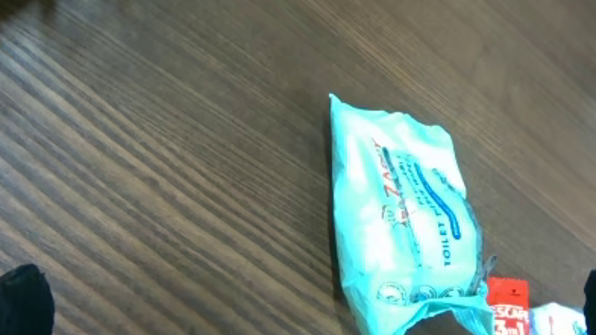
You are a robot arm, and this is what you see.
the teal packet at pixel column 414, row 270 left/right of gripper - right
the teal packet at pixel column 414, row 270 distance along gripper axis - 3.2 in
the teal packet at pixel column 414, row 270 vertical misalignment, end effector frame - down 2.8 in
